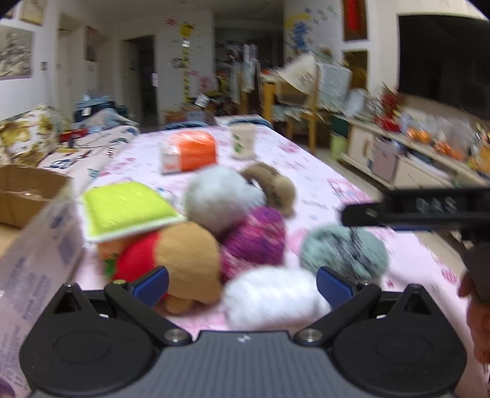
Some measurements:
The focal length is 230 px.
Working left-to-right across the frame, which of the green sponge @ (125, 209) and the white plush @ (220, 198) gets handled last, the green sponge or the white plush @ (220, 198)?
The white plush.
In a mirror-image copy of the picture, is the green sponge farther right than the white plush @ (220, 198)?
Yes.
